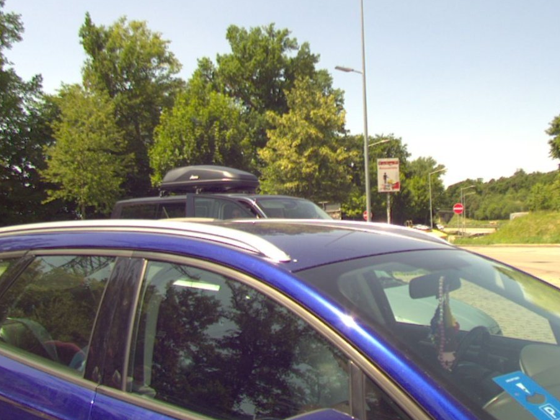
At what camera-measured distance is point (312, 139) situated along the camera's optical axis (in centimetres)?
2487

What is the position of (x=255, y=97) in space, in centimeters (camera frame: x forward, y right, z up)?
(7619, -301, 1339)

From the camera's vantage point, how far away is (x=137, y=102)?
46815 millimetres

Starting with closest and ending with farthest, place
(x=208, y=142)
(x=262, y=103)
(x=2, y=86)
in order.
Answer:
(x=208, y=142), (x=2, y=86), (x=262, y=103)

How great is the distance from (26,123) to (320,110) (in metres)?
24.2

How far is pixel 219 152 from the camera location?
34.9 metres

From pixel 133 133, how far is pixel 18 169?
29.9 ft

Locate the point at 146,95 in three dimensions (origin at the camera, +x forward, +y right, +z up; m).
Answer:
(49.83, -10.82, 9.00)

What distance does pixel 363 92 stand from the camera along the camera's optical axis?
27349 mm

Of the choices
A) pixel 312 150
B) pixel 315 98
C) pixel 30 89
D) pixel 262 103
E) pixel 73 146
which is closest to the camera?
pixel 312 150

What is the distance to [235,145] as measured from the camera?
35957 mm

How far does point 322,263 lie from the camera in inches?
98.5

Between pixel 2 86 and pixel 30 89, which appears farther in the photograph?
pixel 30 89

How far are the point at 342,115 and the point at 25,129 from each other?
23.4 metres

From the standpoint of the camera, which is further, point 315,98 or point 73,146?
point 73,146

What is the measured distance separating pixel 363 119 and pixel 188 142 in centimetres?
1117

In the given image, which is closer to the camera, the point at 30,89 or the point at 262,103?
the point at 30,89

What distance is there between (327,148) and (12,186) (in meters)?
23.2

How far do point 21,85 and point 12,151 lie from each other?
781 centimetres

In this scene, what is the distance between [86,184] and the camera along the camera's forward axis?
32.5 meters

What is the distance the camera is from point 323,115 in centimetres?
2433

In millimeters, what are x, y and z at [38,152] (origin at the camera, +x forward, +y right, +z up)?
(37984, -14921, 3457)

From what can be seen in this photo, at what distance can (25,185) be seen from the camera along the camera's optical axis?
41.1 metres
